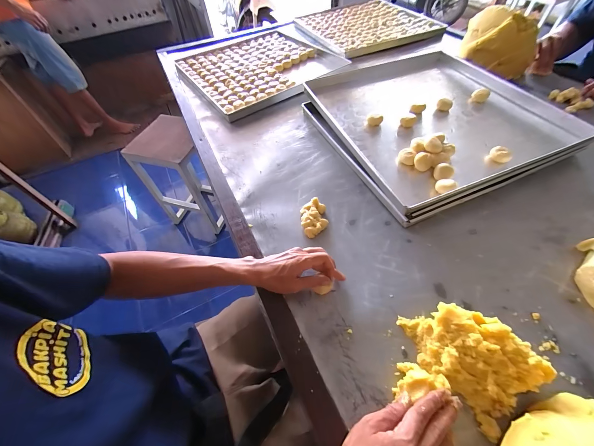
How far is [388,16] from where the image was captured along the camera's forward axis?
1153 mm

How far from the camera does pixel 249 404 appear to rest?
16.86 inches

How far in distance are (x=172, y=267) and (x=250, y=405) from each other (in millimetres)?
272

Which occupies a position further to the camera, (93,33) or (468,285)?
(93,33)

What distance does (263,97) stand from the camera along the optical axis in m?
0.802

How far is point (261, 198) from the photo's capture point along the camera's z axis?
0.576m

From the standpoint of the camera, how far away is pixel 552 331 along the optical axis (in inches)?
14.92

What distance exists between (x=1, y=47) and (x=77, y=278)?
8.311 ft

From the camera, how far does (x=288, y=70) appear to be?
94.9 centimetres

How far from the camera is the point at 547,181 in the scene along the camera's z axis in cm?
55.5

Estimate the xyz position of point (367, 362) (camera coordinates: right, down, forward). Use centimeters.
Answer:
(10.4, 20.7, 37.2)

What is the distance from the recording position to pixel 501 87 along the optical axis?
0.702 meters

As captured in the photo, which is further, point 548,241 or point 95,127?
point 95,127

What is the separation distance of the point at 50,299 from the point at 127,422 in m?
0.159

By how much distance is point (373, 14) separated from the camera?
3.897ft

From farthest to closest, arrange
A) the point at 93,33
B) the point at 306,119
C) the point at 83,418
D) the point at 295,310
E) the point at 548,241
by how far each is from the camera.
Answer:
the point at 93,33
the point at 306,119
the point at 548,241
the point at 295,310
the point at 83,418

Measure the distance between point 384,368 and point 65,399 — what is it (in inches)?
14.70

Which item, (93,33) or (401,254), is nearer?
(401,254)

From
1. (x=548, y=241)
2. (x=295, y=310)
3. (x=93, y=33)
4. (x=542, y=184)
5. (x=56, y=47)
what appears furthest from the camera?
(x=93, y=33)

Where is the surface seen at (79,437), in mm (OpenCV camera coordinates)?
(-197, 195, 227)

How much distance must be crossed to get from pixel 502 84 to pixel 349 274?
73.7 cm

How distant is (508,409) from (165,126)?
1380 millimetres

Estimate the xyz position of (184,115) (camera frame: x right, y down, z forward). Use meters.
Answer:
(-0.358, -0.340, 0.790)
